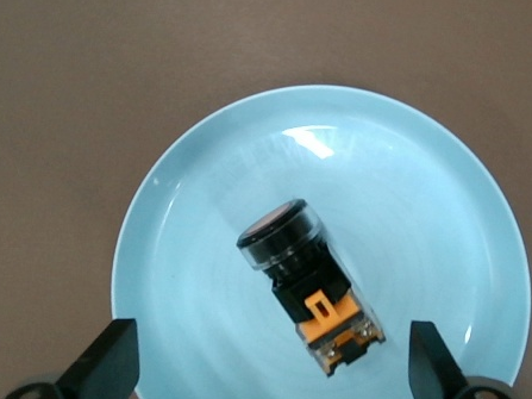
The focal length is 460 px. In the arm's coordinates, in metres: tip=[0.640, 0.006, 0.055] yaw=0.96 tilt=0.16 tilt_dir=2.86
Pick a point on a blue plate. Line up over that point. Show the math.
Blue plate: at (421, 225)
Going straight down, the gripper lands at: (287, 310)
Offset right in the picture ≈ 0.064 m
Offset up in the picture ≈ 0.039 m
Picture right, in the arm's axes = (cos(yaw), sin(yaw)) = (cos(0.96), sin(0.96)) = (0.574, 0.819)
Picture up, in the arm's axes = (-sin(yaw), cos(yaw)) = (-0.819, 0.574)
Move = offset right × picture right + offset up × picture up = 0.064 × (0.574, 0.819) + 0.039 × (-0.819, 0.574) = (0.005, 0.075) m
Target = tip + move = (0.640, 0.006) + (0.005, 0.075) = (0.645, 0.081) m
Distance to move = √(0.005² + 0.075²) = 0.075 m
Lined up to begin with (within 0.02 m)? 0.075 ≥ 0.02, so no
